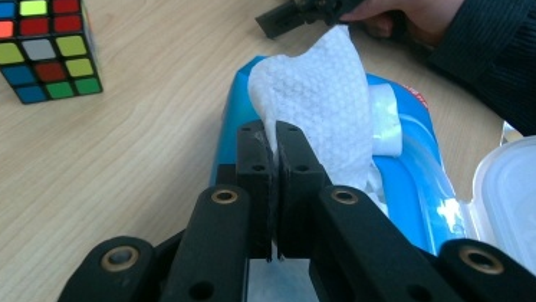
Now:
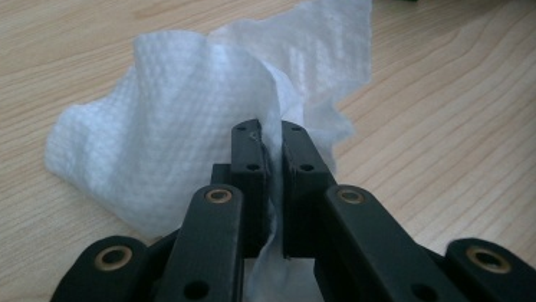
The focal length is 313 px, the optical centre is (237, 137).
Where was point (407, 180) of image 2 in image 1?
[78, 246]
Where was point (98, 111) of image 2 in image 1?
out of view
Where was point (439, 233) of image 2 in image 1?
hidden
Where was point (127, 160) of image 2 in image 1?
out of view
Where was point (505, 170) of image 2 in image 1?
[155, 210]
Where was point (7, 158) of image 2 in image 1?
out of view
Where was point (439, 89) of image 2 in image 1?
[112, 162]
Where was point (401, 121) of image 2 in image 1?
[78, 199]
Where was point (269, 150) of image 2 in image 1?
moved
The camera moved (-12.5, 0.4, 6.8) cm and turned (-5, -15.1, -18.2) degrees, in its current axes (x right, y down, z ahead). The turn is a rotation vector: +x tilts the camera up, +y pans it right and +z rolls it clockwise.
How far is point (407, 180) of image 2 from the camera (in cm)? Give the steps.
Same point in image 1: (78, 246)
Lens distortion: small
With the camera's turn undone = (78, 246) rotated by (5, 15.1, 18.2) degrees = (154, 171)
Parallax in x = 154 - 407 = -253 px
Pixels from centre = 154 - 237 = -83 px
Depth = (focal length · move right - pixels from centre · move ahead) / parallax = (313 · (-12.5) - (-83) · 6.8) / (-253) = (-3912.5 - (-564.4)) / (-253) = -3348.1 / (-253) = 13.2 cm
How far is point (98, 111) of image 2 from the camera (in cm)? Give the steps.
Same point in image 1: out of view, so can't triangulate
Estimated depth ≈ 10.8 cm
